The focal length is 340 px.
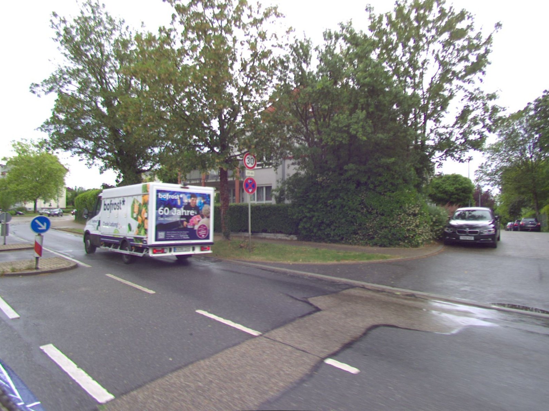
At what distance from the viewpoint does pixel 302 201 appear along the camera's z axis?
15173mm

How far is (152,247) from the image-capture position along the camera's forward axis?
852 centimetres

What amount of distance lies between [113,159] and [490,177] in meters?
42.0

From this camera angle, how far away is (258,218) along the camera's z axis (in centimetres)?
1748

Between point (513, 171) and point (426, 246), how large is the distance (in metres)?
34.2

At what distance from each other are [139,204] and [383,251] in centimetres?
882

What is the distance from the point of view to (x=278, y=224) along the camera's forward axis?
16577 mm

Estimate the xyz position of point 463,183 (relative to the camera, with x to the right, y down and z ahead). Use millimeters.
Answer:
(16310, -1871, 29510)

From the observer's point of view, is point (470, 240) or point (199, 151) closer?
point (470, 240)

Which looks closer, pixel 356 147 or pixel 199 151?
pixel 356 147

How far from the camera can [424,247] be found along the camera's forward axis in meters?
12.6

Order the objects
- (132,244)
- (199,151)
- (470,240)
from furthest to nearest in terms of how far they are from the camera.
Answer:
(199,151), (470,240), (132,244)

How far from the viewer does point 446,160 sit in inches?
610

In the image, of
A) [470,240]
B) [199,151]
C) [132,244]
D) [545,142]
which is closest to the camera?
[132,244]

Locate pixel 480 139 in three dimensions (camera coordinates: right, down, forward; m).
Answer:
(8.54, -2.64, 14.11)

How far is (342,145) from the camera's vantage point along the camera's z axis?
1163cm

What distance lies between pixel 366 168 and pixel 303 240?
4.24 m

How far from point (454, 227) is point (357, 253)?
3717mm

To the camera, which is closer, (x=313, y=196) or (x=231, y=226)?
(x=231, y=226)

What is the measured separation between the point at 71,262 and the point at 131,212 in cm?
410

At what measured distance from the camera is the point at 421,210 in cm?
1273

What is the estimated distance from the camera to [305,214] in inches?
590

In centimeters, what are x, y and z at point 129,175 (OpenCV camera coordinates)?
(-785, -160, 1855)
